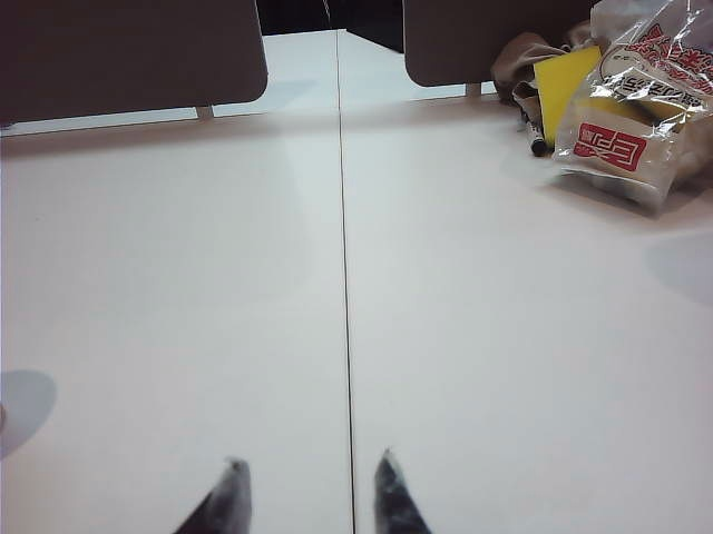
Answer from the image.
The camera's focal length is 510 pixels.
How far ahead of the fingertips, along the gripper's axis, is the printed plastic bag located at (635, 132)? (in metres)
approximately 0.359 metres
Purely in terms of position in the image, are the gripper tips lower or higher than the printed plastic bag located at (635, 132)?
lower
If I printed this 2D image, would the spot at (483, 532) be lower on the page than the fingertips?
yes
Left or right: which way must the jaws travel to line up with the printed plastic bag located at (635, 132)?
right
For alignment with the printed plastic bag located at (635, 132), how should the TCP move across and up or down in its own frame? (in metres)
right by 0.227 metres, down by 0.045 metres
